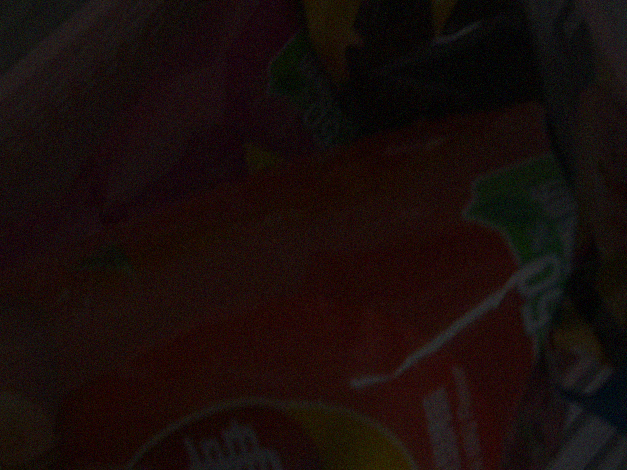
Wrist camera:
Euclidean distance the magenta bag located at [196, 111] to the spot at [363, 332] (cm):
10.4
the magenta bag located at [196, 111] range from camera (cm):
17.1
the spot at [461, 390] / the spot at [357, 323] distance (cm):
3.0
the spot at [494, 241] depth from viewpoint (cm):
12.0
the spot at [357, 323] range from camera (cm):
10.6
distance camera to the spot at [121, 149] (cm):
16.5
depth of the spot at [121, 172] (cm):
16.2
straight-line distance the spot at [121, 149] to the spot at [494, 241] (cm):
12.2
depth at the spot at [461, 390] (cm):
11.7
